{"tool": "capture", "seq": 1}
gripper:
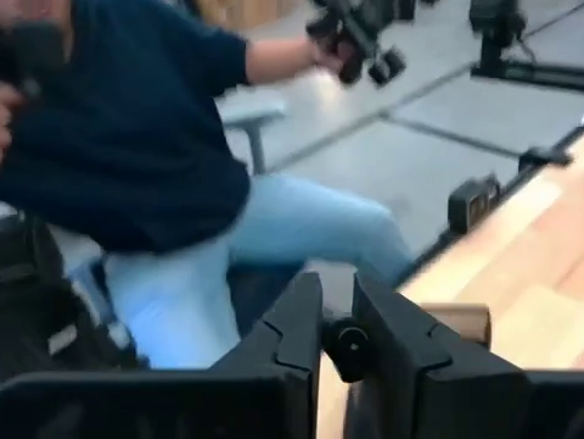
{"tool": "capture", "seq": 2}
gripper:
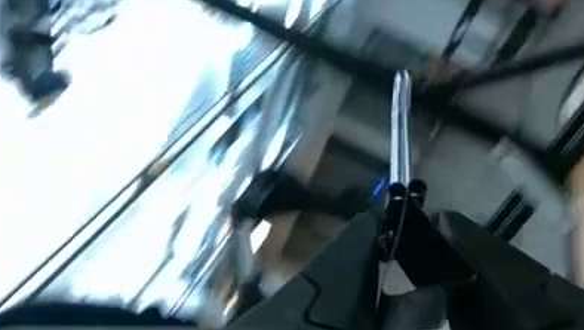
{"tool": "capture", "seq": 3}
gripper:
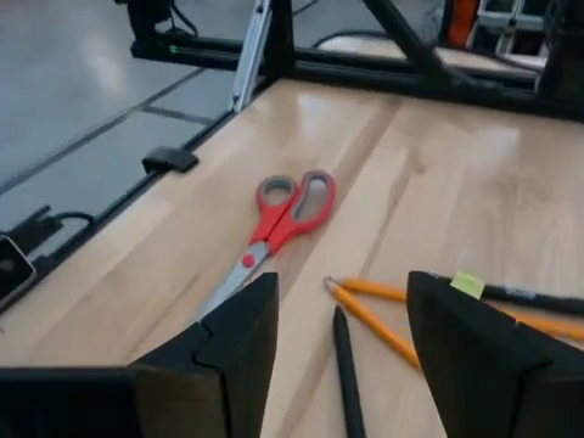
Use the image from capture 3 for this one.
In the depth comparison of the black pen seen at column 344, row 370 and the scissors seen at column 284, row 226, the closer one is the black pen.
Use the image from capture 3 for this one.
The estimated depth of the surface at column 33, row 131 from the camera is 2265 mm.
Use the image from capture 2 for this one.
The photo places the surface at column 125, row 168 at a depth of 3461 mm.
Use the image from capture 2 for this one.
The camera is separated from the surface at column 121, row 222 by 3436 mm.
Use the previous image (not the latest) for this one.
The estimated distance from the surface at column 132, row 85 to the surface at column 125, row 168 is 568 mm.
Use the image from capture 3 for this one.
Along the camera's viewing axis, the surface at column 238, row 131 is 461 mm out.
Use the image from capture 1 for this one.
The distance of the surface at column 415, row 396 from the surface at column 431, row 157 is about 2245 mm.
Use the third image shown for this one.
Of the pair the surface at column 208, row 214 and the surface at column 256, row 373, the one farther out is the surface at column 208, row 214.
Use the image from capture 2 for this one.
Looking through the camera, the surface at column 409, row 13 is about 4781 mm away.
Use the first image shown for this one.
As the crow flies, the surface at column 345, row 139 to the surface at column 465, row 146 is 725 mm.
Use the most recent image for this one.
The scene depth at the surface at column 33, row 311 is 289 mm.
